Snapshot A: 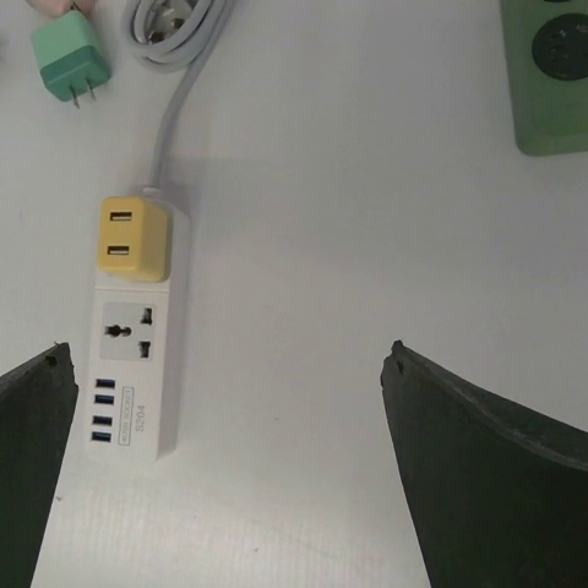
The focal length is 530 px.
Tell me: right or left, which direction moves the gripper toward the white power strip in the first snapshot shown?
left
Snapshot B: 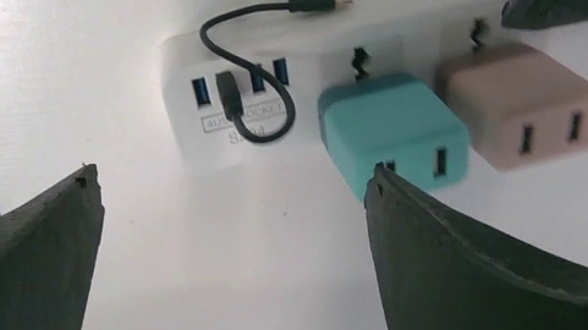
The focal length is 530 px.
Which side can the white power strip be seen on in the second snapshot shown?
right
